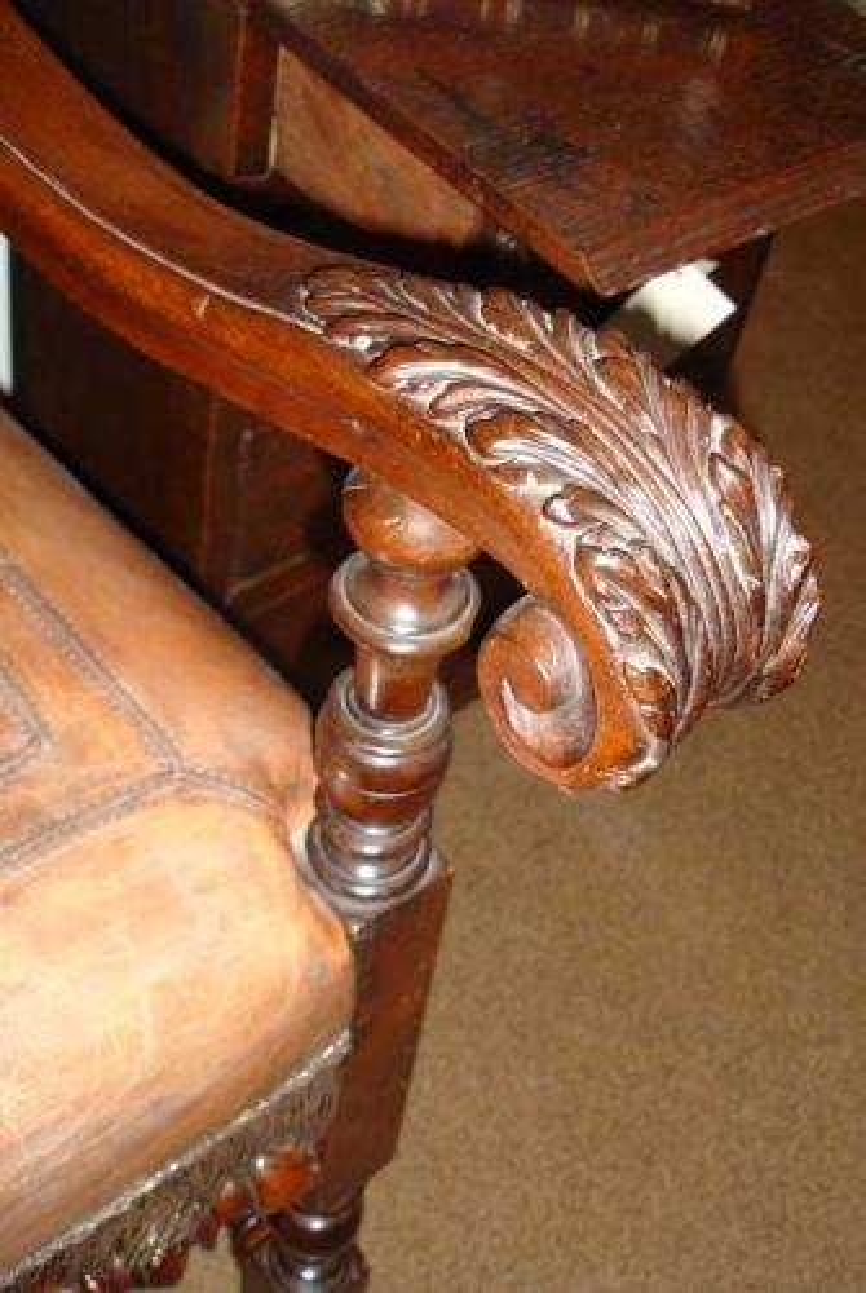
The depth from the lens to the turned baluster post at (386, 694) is 92.9 cm.
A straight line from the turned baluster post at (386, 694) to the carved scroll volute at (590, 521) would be 14.5 cm long.
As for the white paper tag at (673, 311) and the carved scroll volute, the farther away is the white paper tag.
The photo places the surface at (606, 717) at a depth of 81.1 cm.
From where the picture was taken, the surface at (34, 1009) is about 90.3 cm away.
